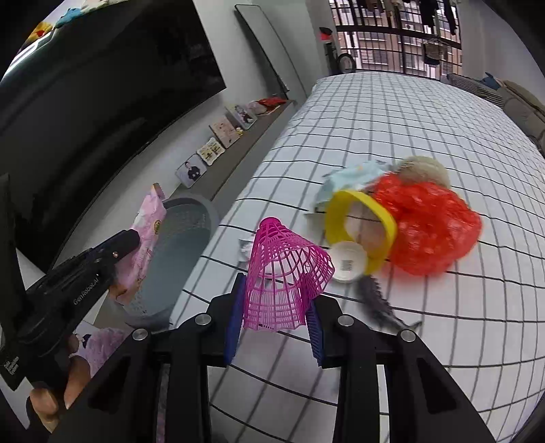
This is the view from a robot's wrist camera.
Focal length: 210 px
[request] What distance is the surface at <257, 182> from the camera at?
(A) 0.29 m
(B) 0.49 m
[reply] (A)
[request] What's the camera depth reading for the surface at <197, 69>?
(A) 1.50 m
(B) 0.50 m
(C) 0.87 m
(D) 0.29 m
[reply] (C)
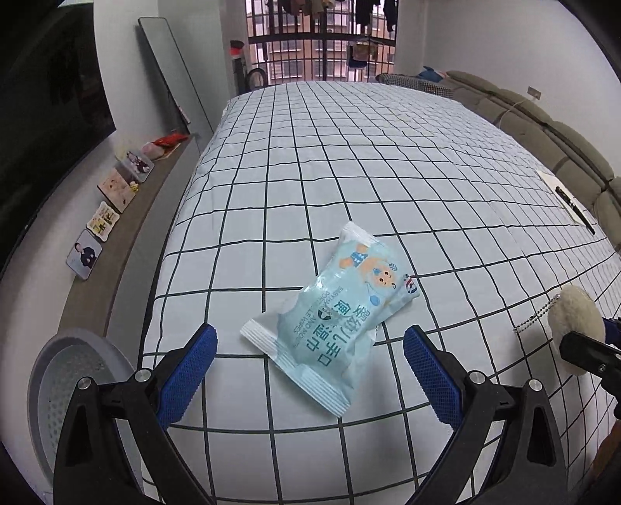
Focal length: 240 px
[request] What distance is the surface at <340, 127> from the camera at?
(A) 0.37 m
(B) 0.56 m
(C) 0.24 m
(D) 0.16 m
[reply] (A)
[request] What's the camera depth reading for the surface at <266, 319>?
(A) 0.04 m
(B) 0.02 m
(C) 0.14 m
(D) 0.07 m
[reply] (C)
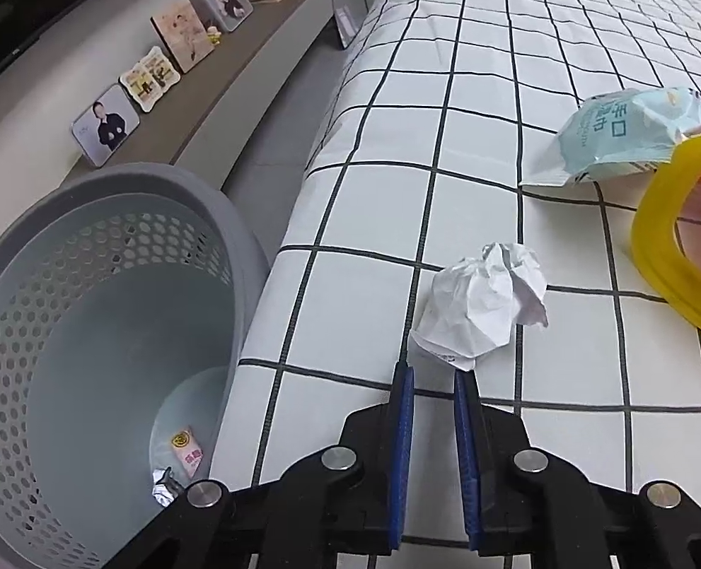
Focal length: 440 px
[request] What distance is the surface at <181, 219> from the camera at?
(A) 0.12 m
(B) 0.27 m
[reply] (B)
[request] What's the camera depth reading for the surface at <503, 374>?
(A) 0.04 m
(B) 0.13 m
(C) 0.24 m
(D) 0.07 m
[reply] (B)
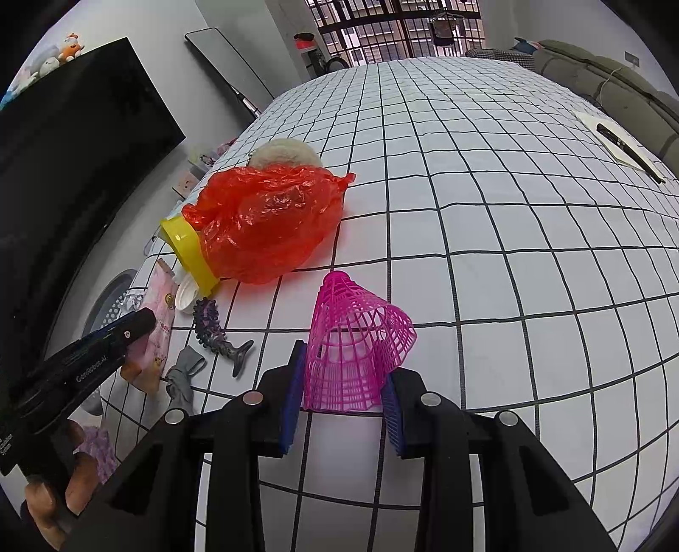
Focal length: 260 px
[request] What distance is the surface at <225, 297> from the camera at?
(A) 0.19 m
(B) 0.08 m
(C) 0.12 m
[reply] (A)
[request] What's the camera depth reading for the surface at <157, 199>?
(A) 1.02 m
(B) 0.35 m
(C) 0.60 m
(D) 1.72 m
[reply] (A)
